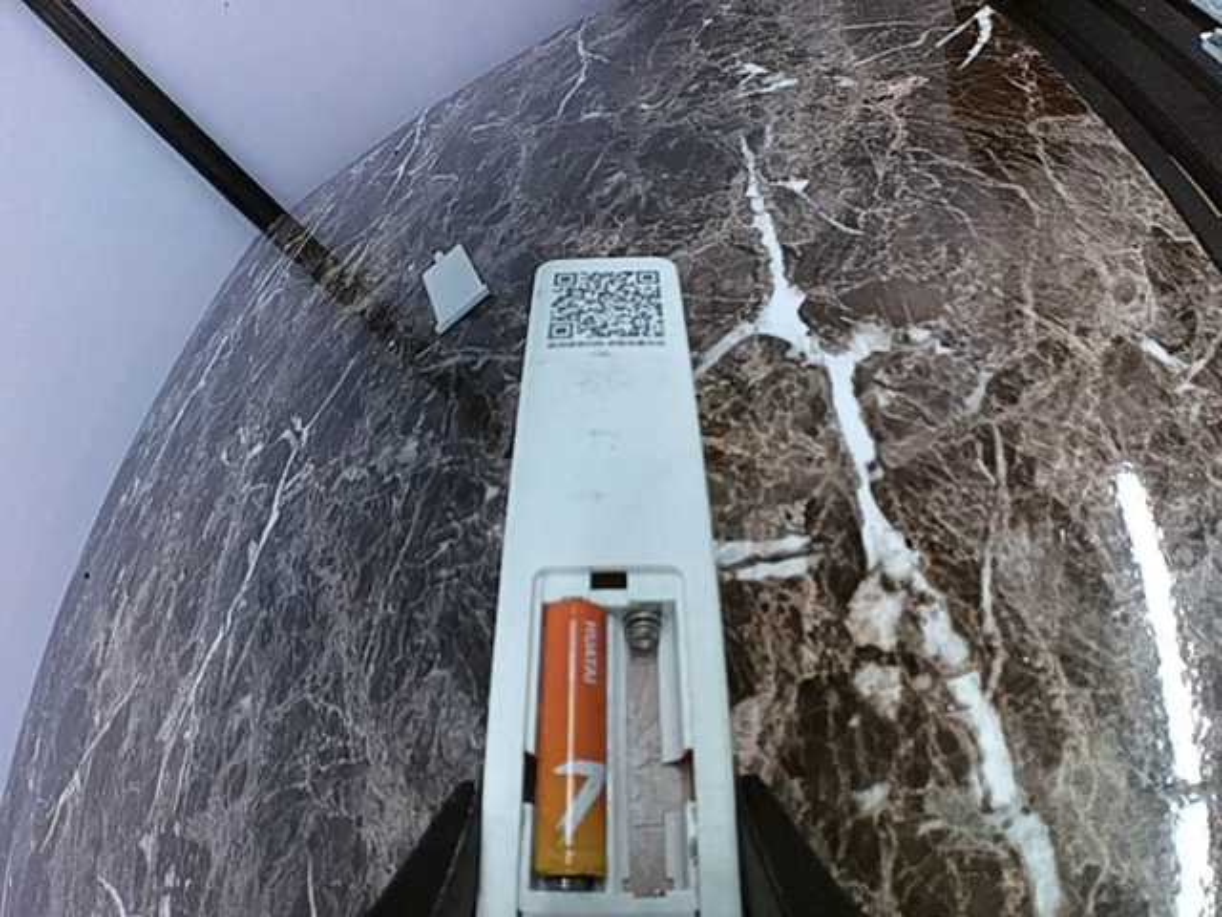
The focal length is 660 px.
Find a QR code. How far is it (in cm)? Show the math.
Location: (600, 306)
Opposite edges: (550, 309), (660, 307)
Size in pixels = sqrt((660 - 550)^2 + (309 - 307)^2) = 110 px
Actual size ≈ 2.5 cm
Distance = focal length * actual size / size in pixels = 660 * 2.5 / 110 = 15.0 cm
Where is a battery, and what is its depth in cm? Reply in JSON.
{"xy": [569, 778], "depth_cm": 8.3}
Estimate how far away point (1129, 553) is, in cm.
8.8
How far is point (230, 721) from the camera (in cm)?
19.9
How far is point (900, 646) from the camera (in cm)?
10.5
